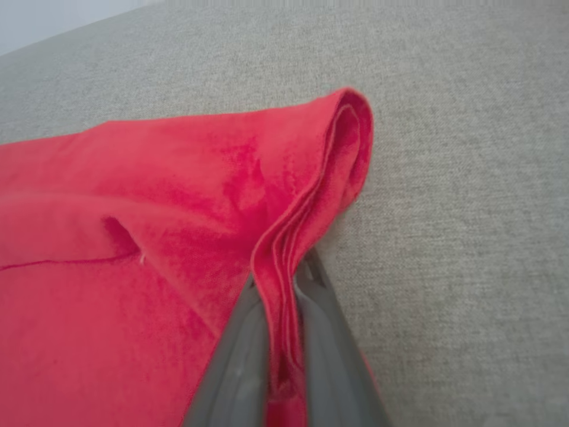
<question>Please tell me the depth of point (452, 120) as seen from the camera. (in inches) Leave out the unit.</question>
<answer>4.7</answer>
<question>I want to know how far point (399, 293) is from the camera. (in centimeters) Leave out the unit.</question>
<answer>9.0</answer>
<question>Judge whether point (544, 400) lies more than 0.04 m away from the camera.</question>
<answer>yep</answer>
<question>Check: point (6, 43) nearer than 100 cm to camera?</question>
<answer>yep</answer>
